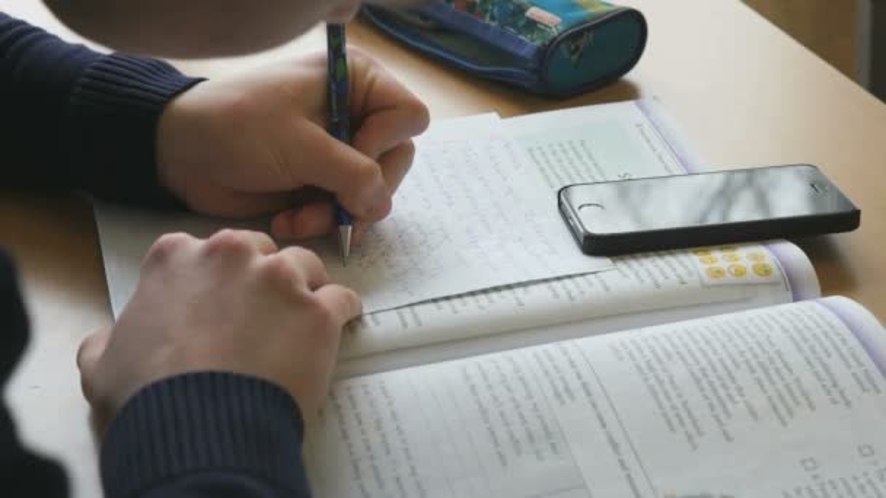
Please estimate the real-world length of the smartphone at (704, 208), taking its longest visible dimension. Measure in cm. Digits only.
Answer: 12.1
How far back from the lens is the smartphone at (704, 208) in cm? Digits only.
Answer: 67.5
How broad is the pen in cm? Digits only.
Answer: 0.9
Tell me how far it is between the smartphone at (704, 208) and the pen at (338, 121). Measure in cm. Digits only.
Answer: 16.2
